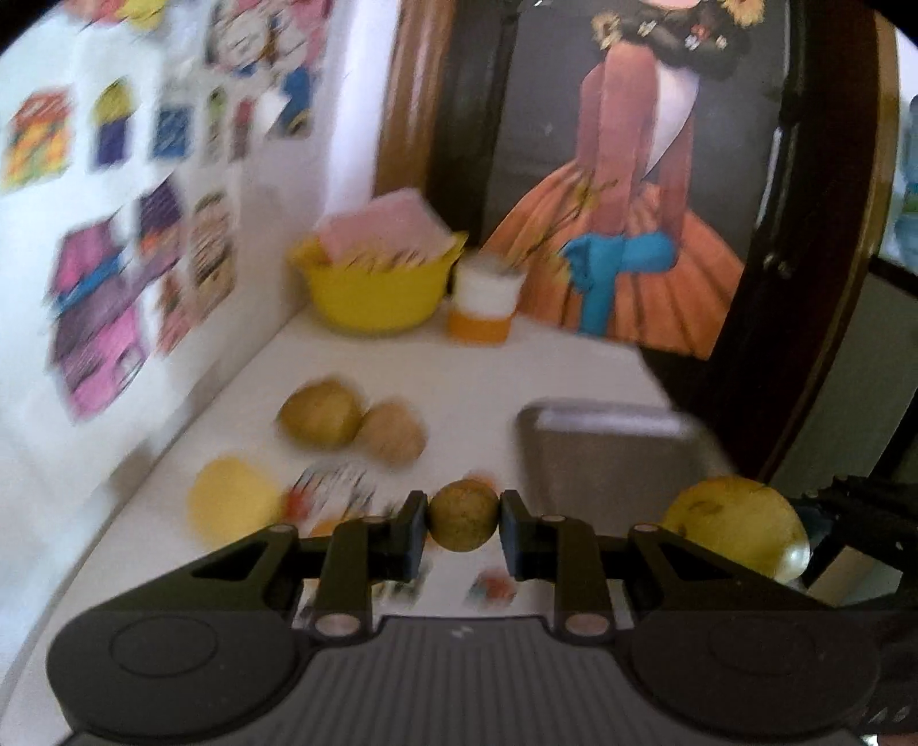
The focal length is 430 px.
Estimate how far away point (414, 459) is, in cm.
33.4
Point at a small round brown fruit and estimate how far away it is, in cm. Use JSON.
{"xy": [393, 434], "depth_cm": 30.3}
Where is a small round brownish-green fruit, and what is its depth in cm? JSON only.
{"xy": [463, 508], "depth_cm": 13.1}
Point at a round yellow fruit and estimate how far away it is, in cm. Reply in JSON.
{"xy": [234, 501], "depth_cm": 20.8}
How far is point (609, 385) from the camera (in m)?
0.503
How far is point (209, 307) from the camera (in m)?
0.309
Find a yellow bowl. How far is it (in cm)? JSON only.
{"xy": [361, 301], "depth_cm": 45.7}
